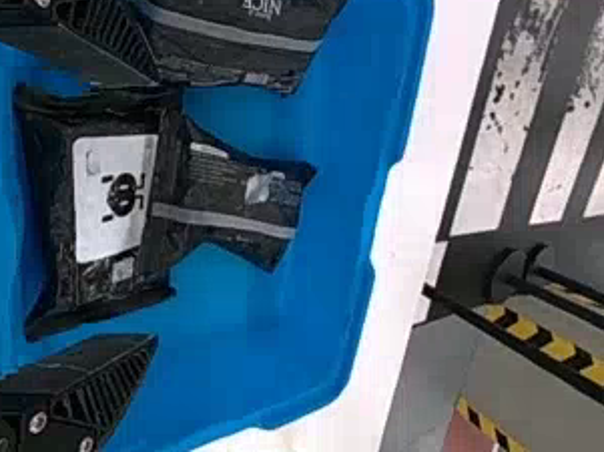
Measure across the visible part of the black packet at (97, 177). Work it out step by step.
True span ≈ 12.7 cm
Endpoints: (97, 93), (97, 320)
Span in the image = 320 − 93 = 227 px
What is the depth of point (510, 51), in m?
1.740
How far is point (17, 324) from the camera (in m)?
0.211
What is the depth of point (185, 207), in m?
0.243
